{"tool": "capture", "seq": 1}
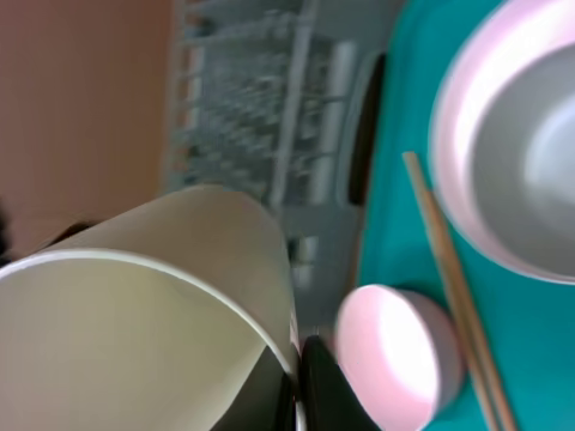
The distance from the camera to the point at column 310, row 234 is 39 centimeters.
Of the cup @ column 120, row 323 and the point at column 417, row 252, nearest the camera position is the cup @ column 120, row 323.
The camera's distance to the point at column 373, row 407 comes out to 34 centimeters.
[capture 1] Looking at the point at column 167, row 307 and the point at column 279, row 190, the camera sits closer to the point at column 167, row 307.
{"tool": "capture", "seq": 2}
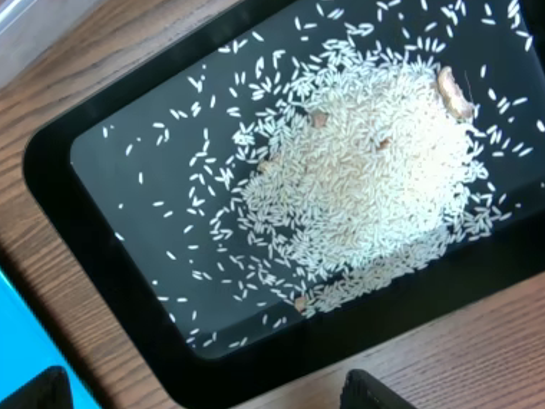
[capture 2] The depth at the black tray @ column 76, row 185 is 26 centimeters.
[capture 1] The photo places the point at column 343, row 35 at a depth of 34 centimeters.
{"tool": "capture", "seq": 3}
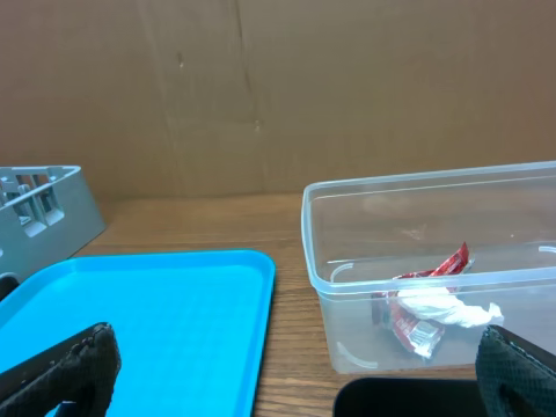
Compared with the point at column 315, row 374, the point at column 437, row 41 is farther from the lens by 20 centimeters.
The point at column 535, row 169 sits 39 centimeters from the camera.
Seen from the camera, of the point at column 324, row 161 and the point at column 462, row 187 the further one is the point at column 324, row 161.
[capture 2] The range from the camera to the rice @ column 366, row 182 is 28 centimeters.
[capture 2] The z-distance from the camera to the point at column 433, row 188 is 28 centimeters.
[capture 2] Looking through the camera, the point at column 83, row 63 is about 25 centimeters away.
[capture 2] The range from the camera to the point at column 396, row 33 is 26 centimeters.
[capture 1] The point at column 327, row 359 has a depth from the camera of 8 centimeters.
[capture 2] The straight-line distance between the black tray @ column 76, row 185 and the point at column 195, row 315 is 11 centimeters.
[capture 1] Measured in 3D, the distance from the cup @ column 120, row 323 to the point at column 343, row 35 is 31 centimeters.
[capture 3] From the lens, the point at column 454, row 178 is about 40 centimeters away.
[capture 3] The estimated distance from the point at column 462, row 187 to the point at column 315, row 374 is 25 centimeters.
